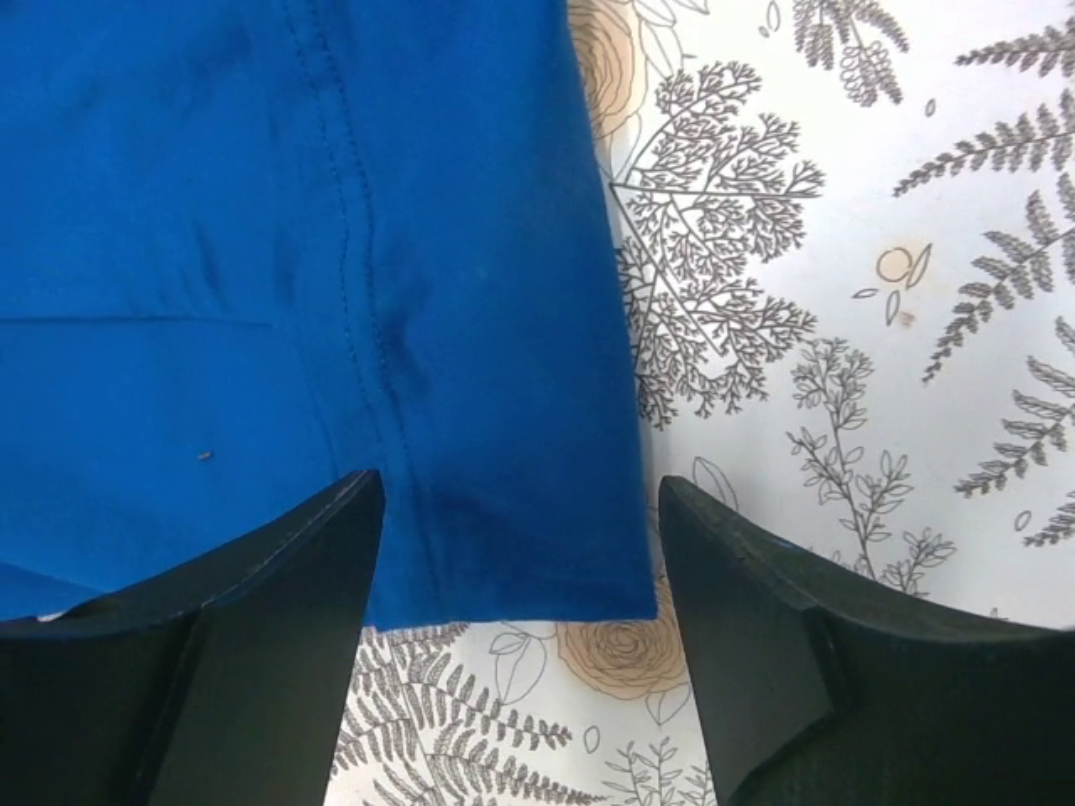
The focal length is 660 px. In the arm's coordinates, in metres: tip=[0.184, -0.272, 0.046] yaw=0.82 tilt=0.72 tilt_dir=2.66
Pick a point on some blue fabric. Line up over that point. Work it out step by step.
Blue fabric: at (308, 247)
Going straight down, the gripper lands at: (538, 464)
Gap right in the image ≈ -0.060 m
Gap up in the image ≈ 0.054 m
Image right, in the arm's axes = (cos(yaw), sin(yaw)) = (cos(0.82), sin(0.82)) = (0.682, 0.731)
Image up, in the arm's axes = (-sin(yaw), cos(yaw)) = (-0.731, 0.682)
Move = gap right × image right + gap up × image up = -0.060 × (0.682, 0.731) + 0.054 × (-0.731, 0.682) = (-0.080, -0.007) m
New position = tip + move = (0.184, -0.272) + (-0.080, -0.007) = (0.104, -0.279) m
Length of the move = √((-0.080)² + (-0.007)²) = 0.080 m
Lined up before moving (within 0.02 m)? 0.080 ≥ 0.02, so no
